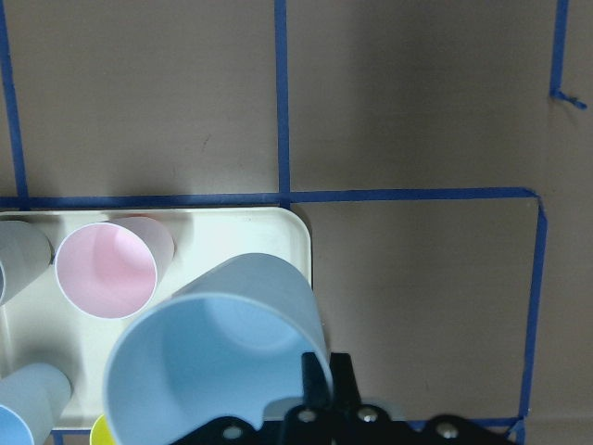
Q: Let me check the distance from the spot at (284, 141) to the spot at (185, 355). In centimeters, please. Digits only.
A: 24.1
Q: How far into the scene is the spot at (185, 355), counting from the camera in centimeters? Digits only.
A: 18.9
Q: What distance is the spot at (189, 83) from the camera at in centimeters? Digits only.
A: 37.7
Q: How far does the camera sit from the spot at (139, 410) in centimeters? Digits only.
A: 15.8
